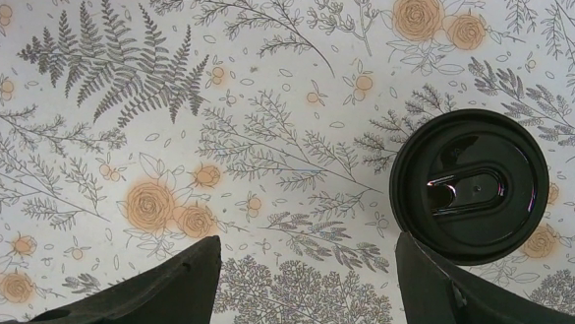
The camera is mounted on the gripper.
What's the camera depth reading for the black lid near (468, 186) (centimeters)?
21.0
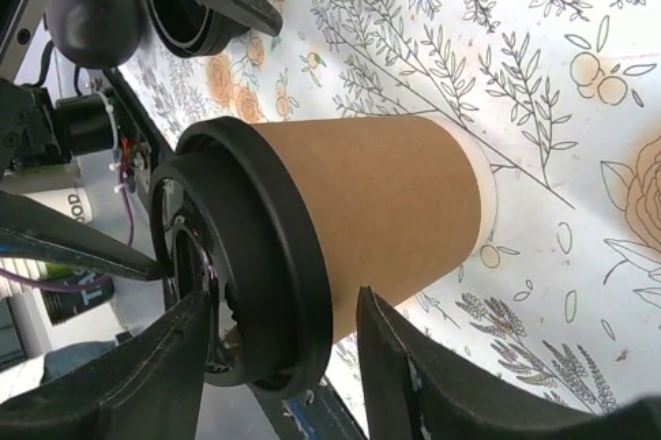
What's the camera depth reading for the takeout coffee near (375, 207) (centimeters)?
16.1
